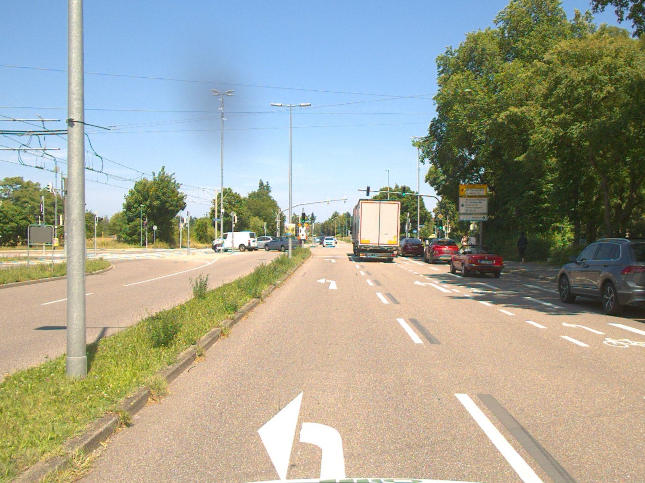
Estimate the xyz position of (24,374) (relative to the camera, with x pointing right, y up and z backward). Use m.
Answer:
(-2.89, -1.23, -6.39)

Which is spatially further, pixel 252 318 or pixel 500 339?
pixel 252 318

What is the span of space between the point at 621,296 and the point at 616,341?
4.15m

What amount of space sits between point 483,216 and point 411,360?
45.0 metres

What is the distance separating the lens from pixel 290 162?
124ft

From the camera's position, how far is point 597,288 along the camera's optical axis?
49.0ft

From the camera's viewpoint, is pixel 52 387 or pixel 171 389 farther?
pixel 171 389

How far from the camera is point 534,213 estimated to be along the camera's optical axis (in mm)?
42479

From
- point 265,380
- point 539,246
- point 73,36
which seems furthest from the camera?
point 539,246

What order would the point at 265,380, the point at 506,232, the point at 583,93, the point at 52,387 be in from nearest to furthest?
1. the point at 52,387
2. the point at 265,380
3. the point at 583,93
4. the point at 506,232

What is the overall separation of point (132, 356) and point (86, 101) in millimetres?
2961

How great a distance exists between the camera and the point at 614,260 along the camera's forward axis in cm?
1430

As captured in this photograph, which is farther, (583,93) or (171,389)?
(583,93)

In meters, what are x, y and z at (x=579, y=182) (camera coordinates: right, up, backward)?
(13.62, 2.98, -34.20)

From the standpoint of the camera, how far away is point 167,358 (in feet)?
24.8

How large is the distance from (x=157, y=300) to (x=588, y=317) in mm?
9821

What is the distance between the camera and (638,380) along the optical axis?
7.20 meters

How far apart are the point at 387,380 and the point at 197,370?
2170mm

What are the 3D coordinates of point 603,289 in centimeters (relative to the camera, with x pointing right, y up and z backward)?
(637, -103, -1465)

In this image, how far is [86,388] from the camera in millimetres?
5896

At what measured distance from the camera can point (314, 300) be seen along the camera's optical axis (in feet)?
52.3

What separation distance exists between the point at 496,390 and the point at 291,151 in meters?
31.9

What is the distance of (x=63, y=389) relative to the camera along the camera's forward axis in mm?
5820
